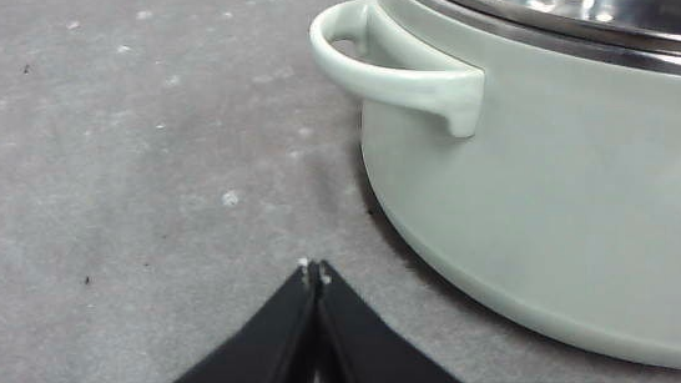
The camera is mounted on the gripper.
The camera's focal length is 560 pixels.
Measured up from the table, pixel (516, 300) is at 29 mm.
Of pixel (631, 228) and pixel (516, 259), pixel (516, 259) is lower.
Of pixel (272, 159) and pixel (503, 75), pixel (272, 159) is lower.
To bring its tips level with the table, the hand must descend 106 mm.
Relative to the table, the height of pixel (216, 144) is 0 mm.
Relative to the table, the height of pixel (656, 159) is 105 mm.
